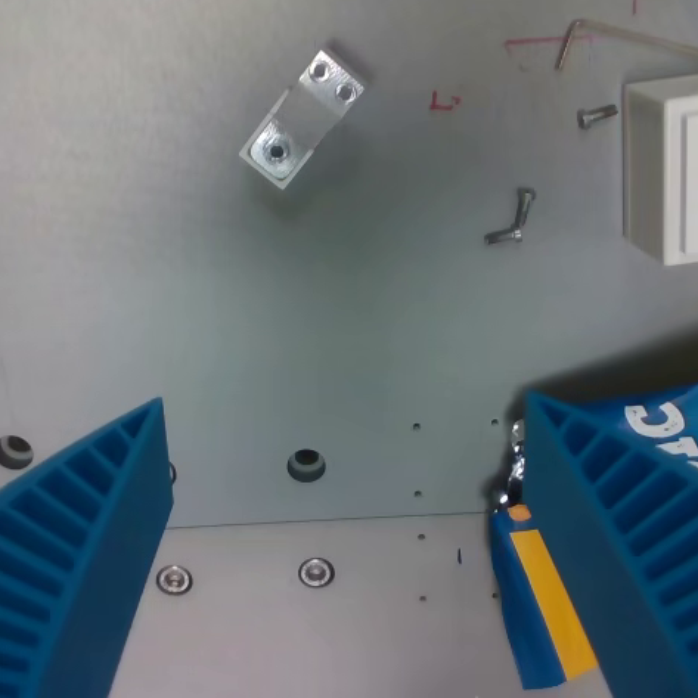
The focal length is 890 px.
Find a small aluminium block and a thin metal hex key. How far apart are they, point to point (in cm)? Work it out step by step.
Small aluminium block: at (300, 117), depth ~ 31.0 cm
Thin metal hex key: at (657, 42), depth ~ 31.6 cm
Gap in the image plane ~ 12.8 cm
Depth gap = 31.6 - 31.0 = 0.6 cm
Straight-line distance = sqrt(gap in the image plane**2 + depth gap**2) = sqrt(12.8**2 + 0.6**2) = 12.8 cm
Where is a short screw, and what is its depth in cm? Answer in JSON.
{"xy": [596, 117], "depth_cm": 32.6}
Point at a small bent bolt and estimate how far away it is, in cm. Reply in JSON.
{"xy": [523, 210], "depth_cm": 34.0}
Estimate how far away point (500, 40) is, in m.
0.314
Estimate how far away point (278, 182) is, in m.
0.323
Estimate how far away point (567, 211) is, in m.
0.340
